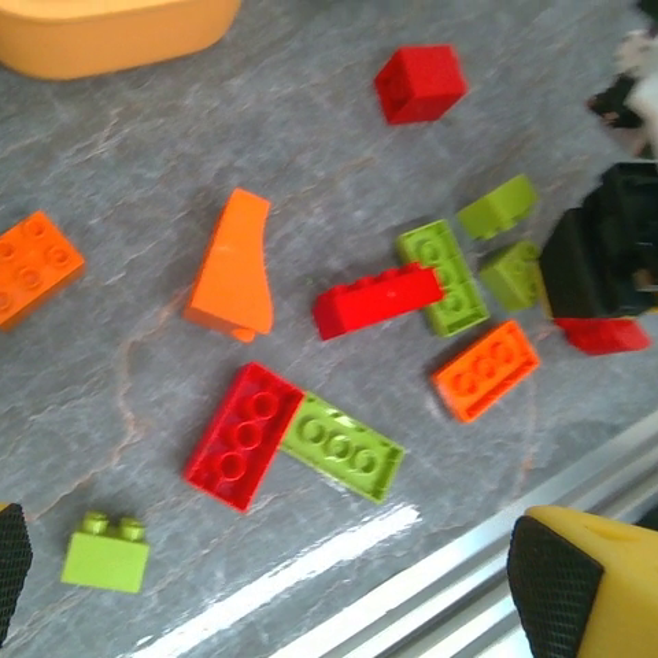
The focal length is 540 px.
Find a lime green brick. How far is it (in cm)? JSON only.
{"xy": [428, 246], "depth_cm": 31.5}
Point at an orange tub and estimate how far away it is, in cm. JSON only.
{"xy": [59, 40], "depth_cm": 23.2}
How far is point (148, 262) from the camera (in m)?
0.275
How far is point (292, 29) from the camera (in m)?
0.325
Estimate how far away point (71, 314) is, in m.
0.260
